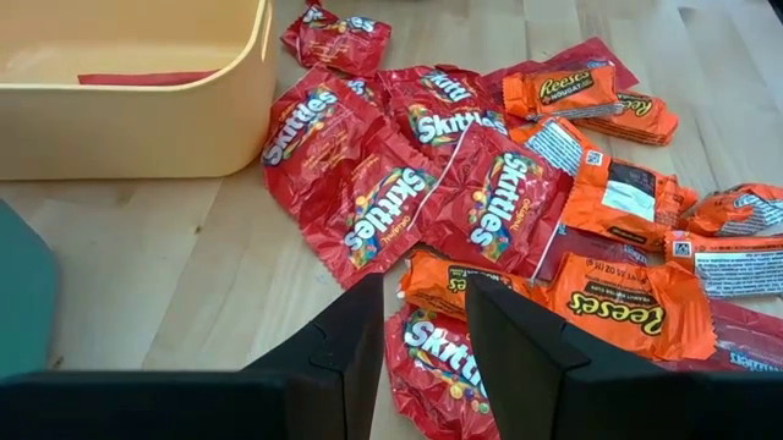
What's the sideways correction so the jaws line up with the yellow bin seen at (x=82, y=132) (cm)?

Roughly 15.6cm left.

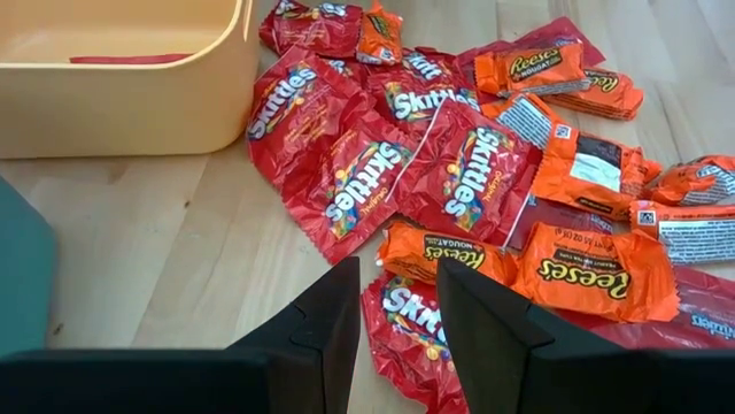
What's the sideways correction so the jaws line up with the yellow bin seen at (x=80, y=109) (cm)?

Roughly 15.2cm left.

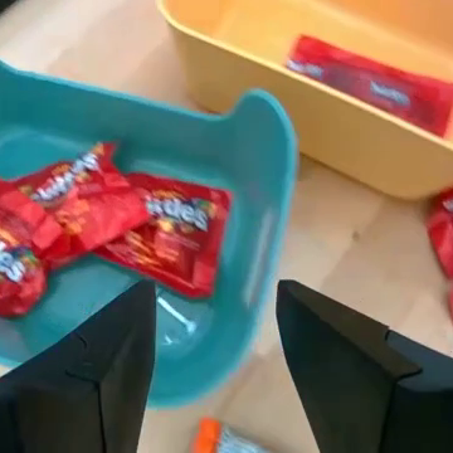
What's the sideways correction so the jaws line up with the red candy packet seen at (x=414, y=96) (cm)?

Roughly 13.9cm right.

